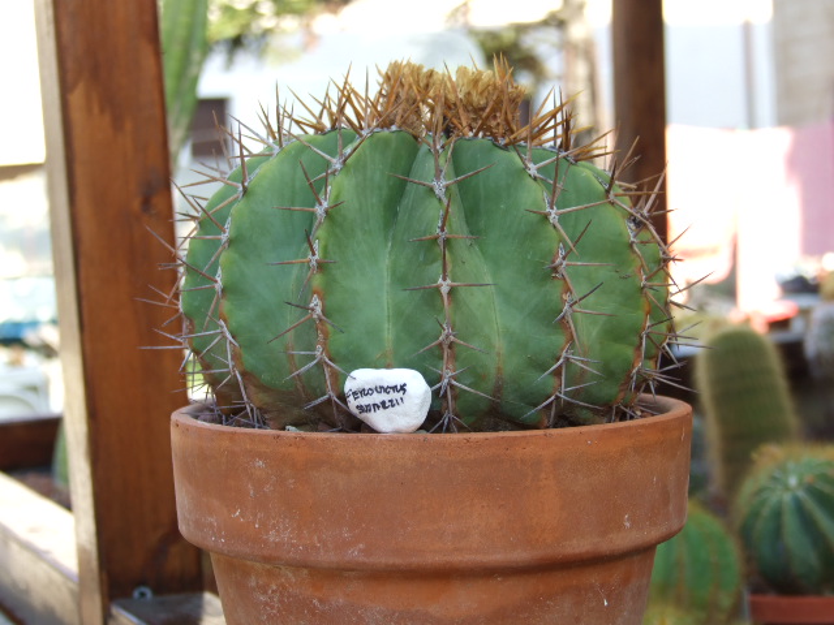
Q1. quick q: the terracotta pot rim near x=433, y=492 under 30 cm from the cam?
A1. no

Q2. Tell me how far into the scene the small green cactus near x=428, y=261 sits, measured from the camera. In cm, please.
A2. 70.6 cm

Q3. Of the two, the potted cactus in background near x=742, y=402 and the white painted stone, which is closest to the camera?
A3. the white painted stone

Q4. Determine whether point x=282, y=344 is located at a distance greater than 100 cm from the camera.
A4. no

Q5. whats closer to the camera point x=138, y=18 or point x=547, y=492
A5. point x=547, y=492

